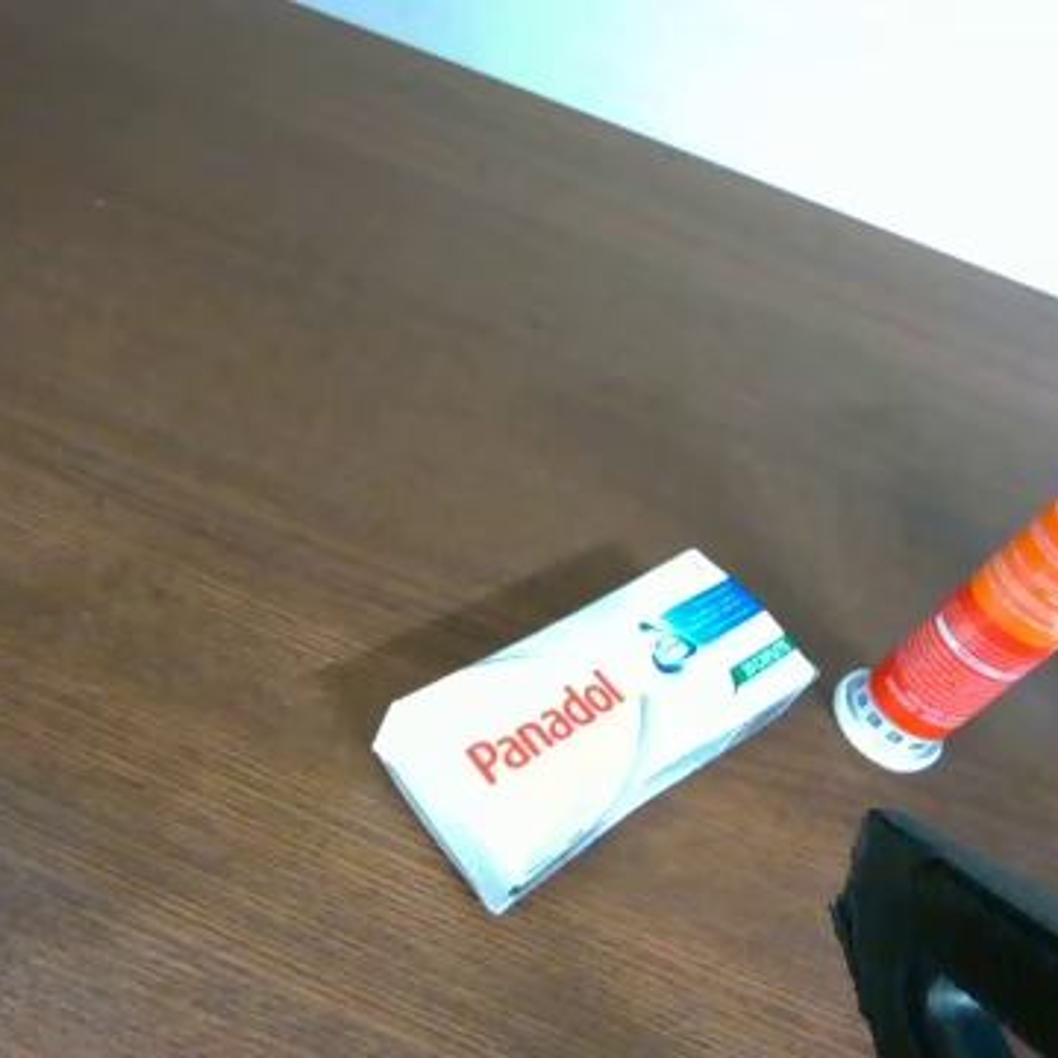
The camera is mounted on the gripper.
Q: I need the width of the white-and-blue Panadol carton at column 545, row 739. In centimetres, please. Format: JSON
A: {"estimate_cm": 5.0}
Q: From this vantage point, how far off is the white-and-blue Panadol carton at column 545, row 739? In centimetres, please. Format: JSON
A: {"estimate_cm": 23.2}
